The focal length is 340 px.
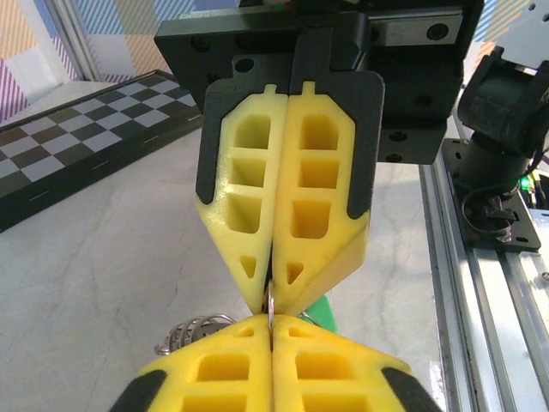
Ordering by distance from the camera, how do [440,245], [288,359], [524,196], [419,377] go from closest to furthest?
1. [288,359]
2. [419,377]
3. [440,245]
4. [524,196]

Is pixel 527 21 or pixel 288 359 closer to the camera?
pixel 288 359

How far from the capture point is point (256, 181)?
0.336 ft

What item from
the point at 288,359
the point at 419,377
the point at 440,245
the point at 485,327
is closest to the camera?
the point at 288,359

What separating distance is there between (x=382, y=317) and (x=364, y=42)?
251mm

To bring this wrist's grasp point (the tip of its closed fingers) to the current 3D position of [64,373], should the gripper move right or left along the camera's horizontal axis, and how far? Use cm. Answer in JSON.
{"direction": "left", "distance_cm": 16.4}

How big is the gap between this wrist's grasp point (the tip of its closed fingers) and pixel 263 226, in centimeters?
3.0

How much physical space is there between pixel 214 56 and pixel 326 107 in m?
0.047

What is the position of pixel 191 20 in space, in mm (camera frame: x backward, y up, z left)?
(-114, 64, 27)

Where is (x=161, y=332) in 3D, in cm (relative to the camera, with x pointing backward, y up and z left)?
(-28.9, -10.8, 9.3)

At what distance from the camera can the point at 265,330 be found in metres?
0.080

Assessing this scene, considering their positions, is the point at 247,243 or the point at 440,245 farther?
the point at 440,245

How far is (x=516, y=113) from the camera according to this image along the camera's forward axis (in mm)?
301

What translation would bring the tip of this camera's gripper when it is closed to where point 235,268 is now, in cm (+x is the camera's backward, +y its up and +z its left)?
(-0.1, 1.8, 1.0)

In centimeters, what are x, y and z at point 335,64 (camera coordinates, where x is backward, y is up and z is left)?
(-9.4, 4.0, -1.9)

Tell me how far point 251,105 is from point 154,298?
0.871 ft

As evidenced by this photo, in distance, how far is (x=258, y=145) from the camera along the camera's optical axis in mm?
104

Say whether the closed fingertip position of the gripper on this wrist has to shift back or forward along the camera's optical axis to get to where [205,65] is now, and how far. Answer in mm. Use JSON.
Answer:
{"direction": "forward", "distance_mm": 25}

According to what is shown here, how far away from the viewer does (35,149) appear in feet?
1.456

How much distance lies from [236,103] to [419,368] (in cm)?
25.4

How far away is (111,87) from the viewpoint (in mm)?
581

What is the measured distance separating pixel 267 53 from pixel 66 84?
777 mm

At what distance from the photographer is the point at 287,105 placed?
96 millimetres

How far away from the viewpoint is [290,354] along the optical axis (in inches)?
2.73

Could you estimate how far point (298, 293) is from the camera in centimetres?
8.9

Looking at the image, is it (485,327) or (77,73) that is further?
(77,73)

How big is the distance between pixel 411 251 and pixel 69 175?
411 millimetres
